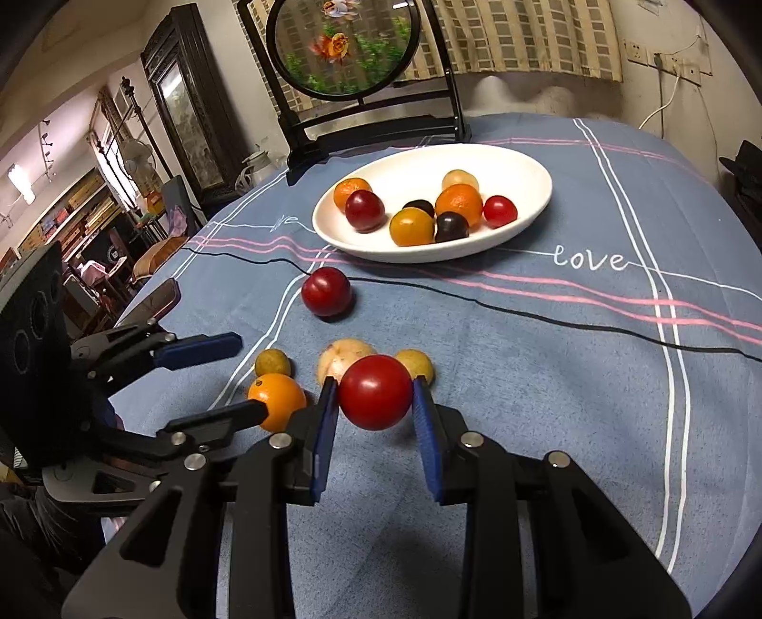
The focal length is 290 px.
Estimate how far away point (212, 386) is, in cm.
21.6
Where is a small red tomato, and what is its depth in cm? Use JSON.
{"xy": [376, 385], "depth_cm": 10.9}
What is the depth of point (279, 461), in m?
0.070
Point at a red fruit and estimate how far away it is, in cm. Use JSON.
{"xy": [326, 291], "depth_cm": 21.3}
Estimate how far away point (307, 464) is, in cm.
7.1
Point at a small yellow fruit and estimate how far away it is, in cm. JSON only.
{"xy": [416, 362], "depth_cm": 15.9}
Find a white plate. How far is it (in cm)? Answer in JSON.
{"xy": [411, 174], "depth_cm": 35.5}
